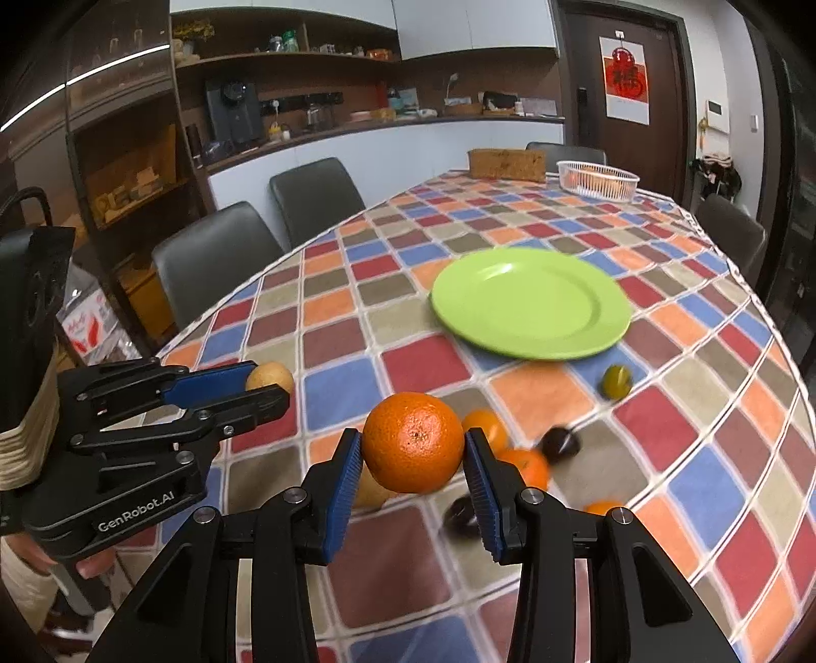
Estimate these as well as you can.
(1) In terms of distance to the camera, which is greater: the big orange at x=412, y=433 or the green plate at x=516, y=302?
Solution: I'd go with the green plate.
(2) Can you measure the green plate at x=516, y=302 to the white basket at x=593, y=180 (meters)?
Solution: That's roughly 0.651 m.
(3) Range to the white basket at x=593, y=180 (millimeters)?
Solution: 661 mm.
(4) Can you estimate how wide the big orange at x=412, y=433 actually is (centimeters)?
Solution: 3.7 cm wide.
